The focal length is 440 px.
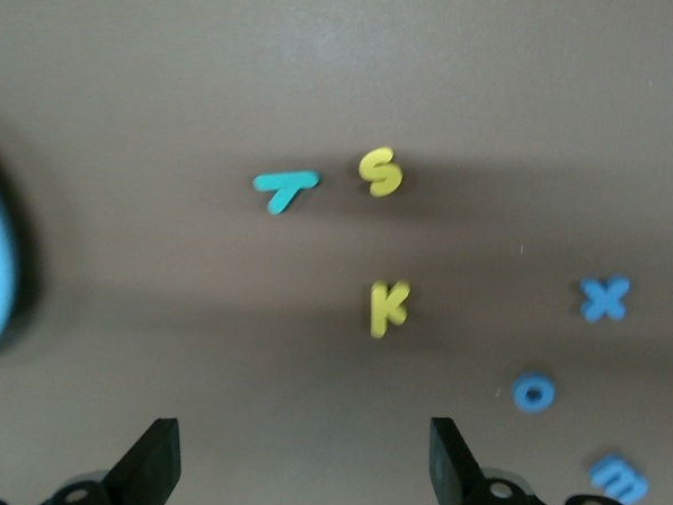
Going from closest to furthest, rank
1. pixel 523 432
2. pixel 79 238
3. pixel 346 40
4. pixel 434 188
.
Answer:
pixel 346 40 → pixel 434 188 → pixel 79 238 → pixel 523 432

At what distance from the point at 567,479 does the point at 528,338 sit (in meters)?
0.120

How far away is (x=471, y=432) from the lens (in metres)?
0.295

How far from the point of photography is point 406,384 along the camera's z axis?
0.287 metres

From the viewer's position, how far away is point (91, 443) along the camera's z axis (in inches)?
12.66

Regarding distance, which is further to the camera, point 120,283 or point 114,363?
point 114,363

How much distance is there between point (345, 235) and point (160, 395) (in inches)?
6.94

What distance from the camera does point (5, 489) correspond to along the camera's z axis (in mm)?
343

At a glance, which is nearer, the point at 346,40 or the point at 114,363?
the point at 346,40

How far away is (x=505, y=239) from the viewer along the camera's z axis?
0.252 m

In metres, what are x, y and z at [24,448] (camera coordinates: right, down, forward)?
(-0.241, 0.151, 0.328)

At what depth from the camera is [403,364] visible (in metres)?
0.282

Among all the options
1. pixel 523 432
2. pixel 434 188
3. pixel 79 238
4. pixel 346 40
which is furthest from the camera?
pixel 523 432

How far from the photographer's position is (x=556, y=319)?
0.871 ft

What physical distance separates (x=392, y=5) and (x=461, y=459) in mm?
206

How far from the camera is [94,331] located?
29.0cm

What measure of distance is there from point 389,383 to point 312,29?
0.216 m

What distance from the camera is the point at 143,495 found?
121mm

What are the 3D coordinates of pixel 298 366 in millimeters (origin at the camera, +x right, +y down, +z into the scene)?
(-26, 76, 288)

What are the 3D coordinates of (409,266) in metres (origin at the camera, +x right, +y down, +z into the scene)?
(0.044, 0.009, 0.261)

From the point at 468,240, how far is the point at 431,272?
0.093 feet

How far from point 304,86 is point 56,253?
187 mm

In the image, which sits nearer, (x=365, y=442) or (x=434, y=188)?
(x=434, y=188)
